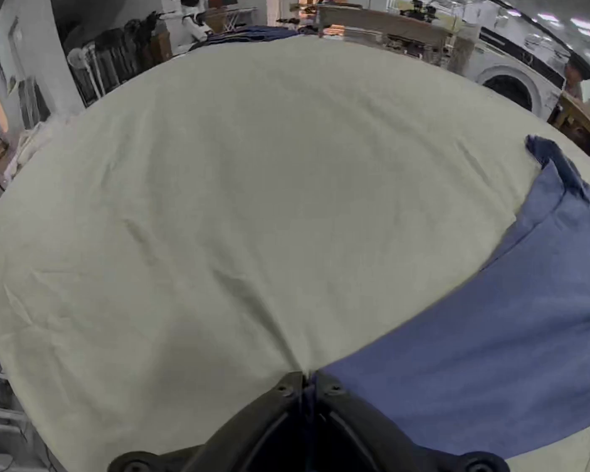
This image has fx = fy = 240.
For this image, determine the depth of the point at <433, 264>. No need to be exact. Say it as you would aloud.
Thirteen centimetres.
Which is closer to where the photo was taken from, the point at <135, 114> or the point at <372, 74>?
The point at <135, 114>.
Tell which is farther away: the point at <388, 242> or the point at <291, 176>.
The point at <291, 176>.
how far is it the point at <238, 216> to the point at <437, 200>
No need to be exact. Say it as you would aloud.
Fifteen centimetres.
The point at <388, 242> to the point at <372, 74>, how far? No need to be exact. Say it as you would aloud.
Thirty-eight centimetres.
